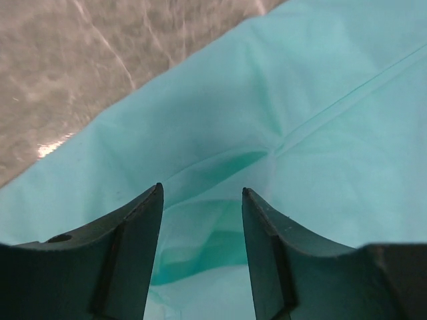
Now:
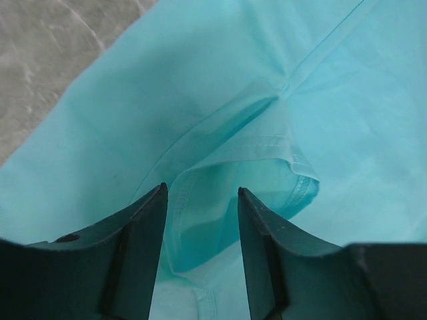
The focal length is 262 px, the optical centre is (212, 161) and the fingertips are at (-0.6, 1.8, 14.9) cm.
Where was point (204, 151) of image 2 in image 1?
[197, 189]
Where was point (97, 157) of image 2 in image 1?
[108, 173]
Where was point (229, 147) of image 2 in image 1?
[218, 187]
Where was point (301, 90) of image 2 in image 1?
[294, 150]
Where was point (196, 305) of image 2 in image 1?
out of view
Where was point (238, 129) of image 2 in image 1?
[229, 175]
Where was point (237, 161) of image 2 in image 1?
[223, 200]
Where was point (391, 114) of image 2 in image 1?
[379, 186]
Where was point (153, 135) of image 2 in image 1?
[158, 163]
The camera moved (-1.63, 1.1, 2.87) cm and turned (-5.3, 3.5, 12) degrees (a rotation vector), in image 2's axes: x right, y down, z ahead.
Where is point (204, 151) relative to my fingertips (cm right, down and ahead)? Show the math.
Same point in image 1: (197, 189)
Lens distortion: small
With the camera's turn undone = (197, 189) rotated by (5.3, -3.5, -12) degrees = (185, 169)
Shift in x = 185 - 204 = -19 px
Pixels from centre = 185 - 212 = -27 px
Depth = (focal length * move right - pixels from centre * move ahead) / shift = (262 * (-1.63) - (-27) * 2.87) / (-19) = (-427.06 - (-77.49)) / (-19) = -349.57 / (-19) = 18.4 cm
Right of the camera = (x - centre x) * depth / focal length = (204 - 212) * 18.4 / 262 = -0.6 cm
Down from the camera = (y - centre y) * depth / focal length = (151 - 161) * 18.4 / 262 = -0.7 cm
Offset = (right, down, depth) - fingertips = (-0.6, -0.7, 18.4) - (-0.6, 1.8, 14.9) = (0.0, -2.5, 3.5) cm
Between the fingers? no
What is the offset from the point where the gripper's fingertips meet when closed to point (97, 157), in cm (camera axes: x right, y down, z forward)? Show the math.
Same point in image 1: (108, 173)
Lens distortion: small
With the camera's turn undone = (108, 173) rotated by (5.3, -3.5, -12) degrees = (92, 172)
Shift in y = 172 - 157 = 15 px
Pixels from centre = 172 - 161 = 11 px
Depth = (focal length * move down - pixels from centre * move ahead) / shift = (262 * 1.1 - 11 * 2.87) / 15 = (288.2 - 31.57) / 15 = 256.63 / 15 = 17.1 cm
Right of the camera = (x - centre x) * depth / focal length = (97 - 212) * 17.1 / 262 = -7.5 cm
Down from the camera = (y - centre y) * depth / focal length = (157 - 161) * 17.1 / 262 = -0.3 cm
Offset = (right, down, depth) - fingertips = (-7.5, -0.3, 17.1) - (-0.6, 1.8, 14.9) = (-6.9, -2.1, 2.2) cm
Between the fingers? no
